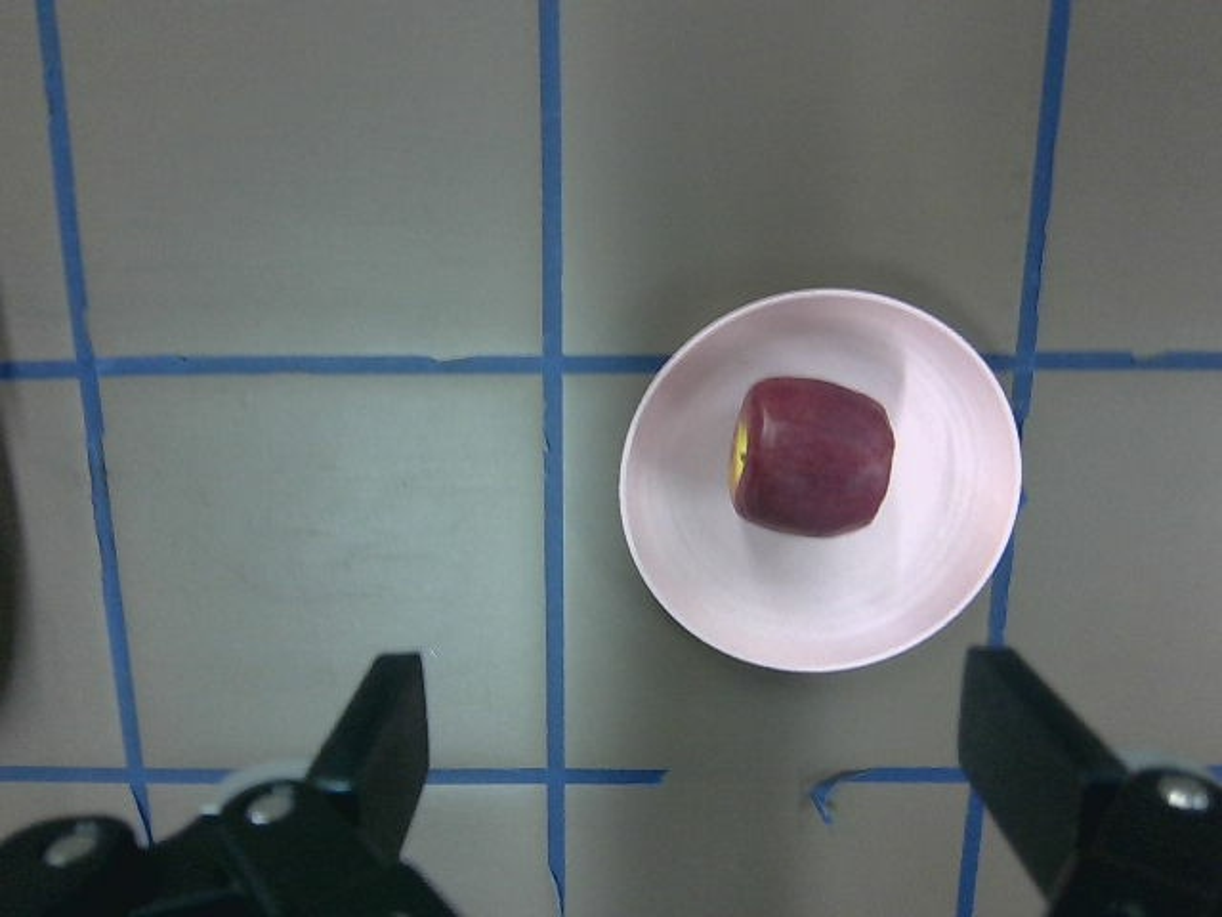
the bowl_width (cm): 19.9
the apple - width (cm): 7.1
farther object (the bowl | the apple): bowl
